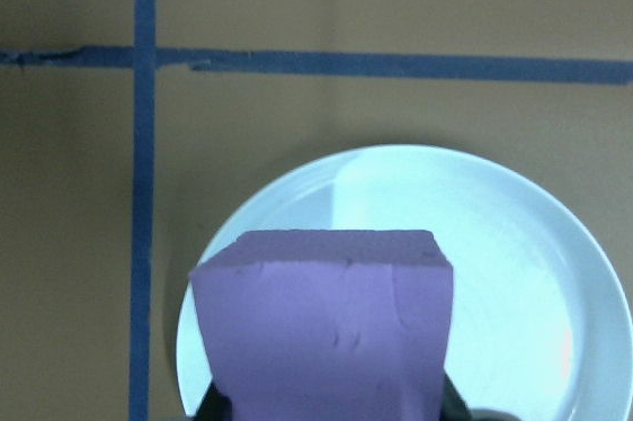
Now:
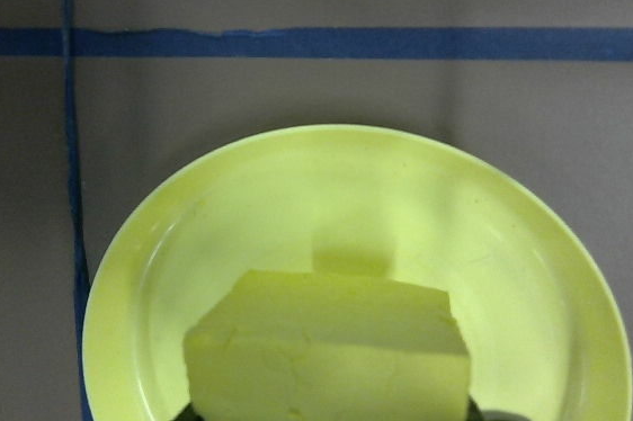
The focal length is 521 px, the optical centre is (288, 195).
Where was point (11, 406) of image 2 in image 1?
out of view
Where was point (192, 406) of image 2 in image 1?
on the gripper
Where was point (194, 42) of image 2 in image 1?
out of view
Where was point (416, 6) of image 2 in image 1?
out of view
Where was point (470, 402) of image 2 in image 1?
on the gripper
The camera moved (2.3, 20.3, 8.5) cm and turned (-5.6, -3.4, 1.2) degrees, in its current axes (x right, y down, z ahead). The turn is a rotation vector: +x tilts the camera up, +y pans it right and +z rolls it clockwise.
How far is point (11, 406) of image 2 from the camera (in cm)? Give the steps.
In image 1: out of view, so can't triangulate
Depth ≈ 23.5 cm
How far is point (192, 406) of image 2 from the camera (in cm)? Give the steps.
In image 1: it moves with the camera, so can't triangulate
Depth ≈ 12.5 cm
